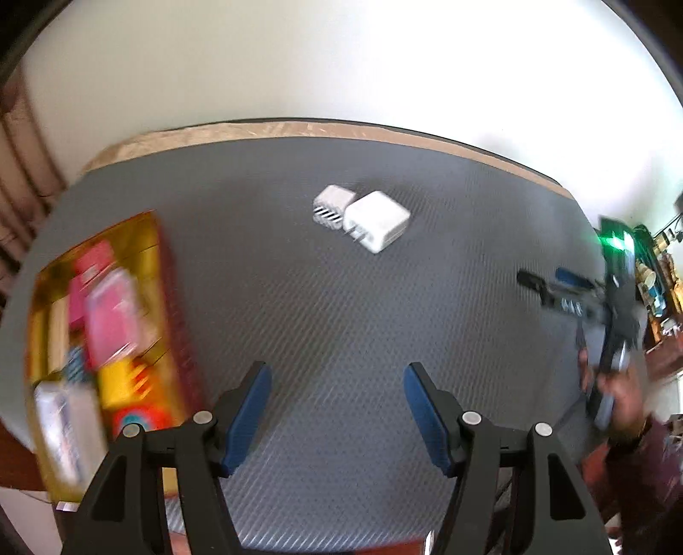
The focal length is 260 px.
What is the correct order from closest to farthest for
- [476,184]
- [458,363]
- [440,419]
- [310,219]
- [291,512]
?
[440,419] → [291,512] → [458,363] → [310,219] → [476,184]

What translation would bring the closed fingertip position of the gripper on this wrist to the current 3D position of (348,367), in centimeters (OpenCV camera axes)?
(0.8, 1.7, 4.9)

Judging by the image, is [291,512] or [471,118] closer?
[291,512]

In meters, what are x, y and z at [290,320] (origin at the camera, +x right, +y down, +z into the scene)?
(-0.035, 0.020, 0.193)

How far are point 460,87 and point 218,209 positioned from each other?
1.500 feet

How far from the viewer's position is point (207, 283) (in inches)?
7.92

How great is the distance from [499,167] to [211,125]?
1.661ft

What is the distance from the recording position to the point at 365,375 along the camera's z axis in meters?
0.177

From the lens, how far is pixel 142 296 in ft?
0.604

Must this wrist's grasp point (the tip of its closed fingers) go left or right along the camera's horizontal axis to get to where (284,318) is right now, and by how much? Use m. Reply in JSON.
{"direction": "left", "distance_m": 0.039}

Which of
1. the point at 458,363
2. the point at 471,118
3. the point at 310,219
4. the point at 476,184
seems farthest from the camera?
the point at 471,118

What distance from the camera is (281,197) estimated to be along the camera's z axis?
0.845ft

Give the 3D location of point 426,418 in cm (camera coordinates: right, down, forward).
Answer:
(3.2, 4.5, 8.4)

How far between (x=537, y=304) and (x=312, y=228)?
246 millimetres

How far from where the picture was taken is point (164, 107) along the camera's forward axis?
1.119ft

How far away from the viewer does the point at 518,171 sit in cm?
36.7

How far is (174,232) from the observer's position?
227 mm

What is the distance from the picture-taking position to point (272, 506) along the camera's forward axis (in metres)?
0.127

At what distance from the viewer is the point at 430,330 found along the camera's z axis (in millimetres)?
197

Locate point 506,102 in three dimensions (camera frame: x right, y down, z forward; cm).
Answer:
(32.6, -37.0, 32.6)

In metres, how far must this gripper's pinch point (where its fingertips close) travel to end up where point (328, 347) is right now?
0.055

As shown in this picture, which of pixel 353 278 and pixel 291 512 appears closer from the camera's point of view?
pixel 291 512

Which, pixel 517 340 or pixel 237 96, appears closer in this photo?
pixel 517 340

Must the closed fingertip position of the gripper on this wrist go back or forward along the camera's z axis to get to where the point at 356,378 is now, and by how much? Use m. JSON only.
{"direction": "forward", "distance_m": 0.045}

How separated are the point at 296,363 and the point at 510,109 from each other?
0.576 m

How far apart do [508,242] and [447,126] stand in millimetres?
301

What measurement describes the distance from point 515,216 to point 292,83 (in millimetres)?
422
